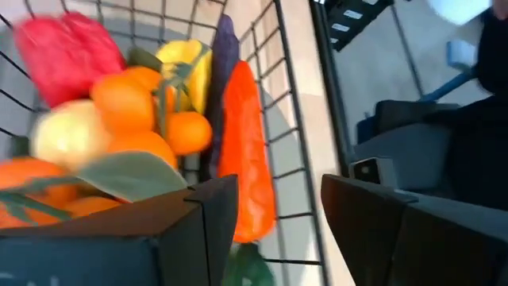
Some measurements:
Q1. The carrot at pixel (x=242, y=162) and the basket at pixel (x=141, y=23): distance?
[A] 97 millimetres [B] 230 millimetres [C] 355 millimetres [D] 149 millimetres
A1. B

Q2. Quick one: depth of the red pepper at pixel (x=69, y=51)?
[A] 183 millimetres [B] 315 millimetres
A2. A

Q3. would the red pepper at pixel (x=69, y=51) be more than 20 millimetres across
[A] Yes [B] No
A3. A

